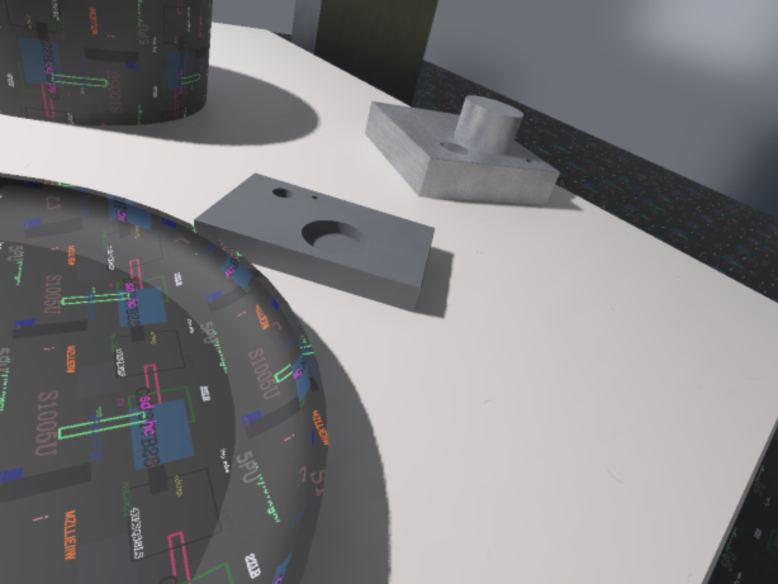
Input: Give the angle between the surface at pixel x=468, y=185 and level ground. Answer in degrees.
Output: around 90°
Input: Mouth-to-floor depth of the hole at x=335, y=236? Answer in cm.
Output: around 0.8 centimeters
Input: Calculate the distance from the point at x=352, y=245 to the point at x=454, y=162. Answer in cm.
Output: around 14.0 centimeters
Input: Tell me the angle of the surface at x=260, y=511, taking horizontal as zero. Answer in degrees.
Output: around 25°
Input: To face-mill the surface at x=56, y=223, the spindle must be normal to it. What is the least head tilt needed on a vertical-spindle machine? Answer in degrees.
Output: around 28°
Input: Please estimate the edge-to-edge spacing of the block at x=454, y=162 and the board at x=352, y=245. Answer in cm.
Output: around 8.0 centimeters
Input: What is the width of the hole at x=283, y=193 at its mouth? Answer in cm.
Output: around 1.3 centimeters
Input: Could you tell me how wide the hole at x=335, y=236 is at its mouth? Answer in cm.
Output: around 3.7 centimeters
